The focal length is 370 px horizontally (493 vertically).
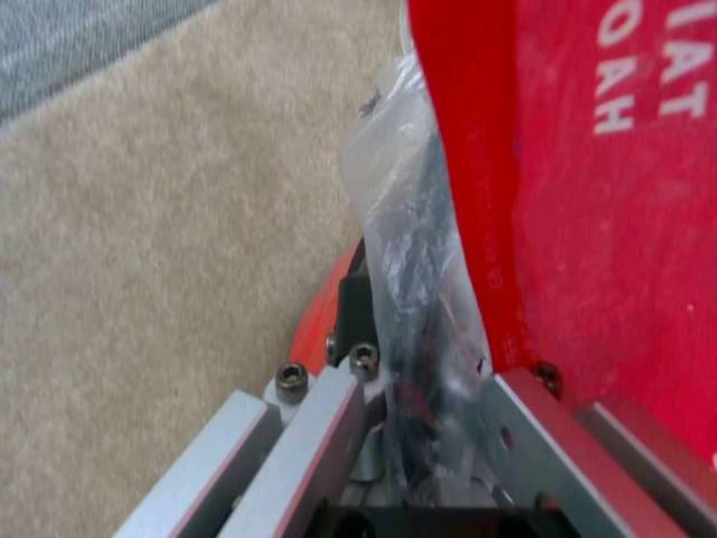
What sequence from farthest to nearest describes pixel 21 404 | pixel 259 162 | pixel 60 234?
pixel 259 162, pixel 60 234, pixel 21 404

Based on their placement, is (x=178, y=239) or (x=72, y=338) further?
(x=178, y=239)

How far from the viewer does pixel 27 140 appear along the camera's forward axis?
1.034 feet

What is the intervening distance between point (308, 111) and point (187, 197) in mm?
173

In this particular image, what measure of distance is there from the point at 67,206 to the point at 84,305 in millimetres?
70

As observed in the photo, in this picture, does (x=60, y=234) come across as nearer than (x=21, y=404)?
No

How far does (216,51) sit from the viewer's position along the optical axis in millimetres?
422

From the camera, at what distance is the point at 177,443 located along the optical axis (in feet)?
1.006

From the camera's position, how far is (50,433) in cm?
27.1

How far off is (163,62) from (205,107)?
0.056 metres

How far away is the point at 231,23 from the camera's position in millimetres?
443

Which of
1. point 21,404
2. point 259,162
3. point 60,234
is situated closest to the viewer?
point 21,404

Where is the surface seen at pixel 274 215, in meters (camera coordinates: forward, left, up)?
(0.398, 0.091, 0.045)

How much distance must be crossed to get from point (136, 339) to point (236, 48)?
0.278 metres

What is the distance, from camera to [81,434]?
0.278 metres

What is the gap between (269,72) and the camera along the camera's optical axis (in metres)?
0.446

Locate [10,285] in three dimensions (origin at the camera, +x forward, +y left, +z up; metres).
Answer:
(0.283, 0.273, -0.009)

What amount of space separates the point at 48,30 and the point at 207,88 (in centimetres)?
14.5

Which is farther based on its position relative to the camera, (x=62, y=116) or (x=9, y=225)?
(x=62, y=116)

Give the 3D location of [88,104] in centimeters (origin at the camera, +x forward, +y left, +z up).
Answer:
(34.5, 25.9, 11.9)

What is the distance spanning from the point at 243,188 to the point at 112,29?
0.183 metres

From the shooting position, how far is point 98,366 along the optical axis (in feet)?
0.965

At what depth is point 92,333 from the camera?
29.7 centimetres
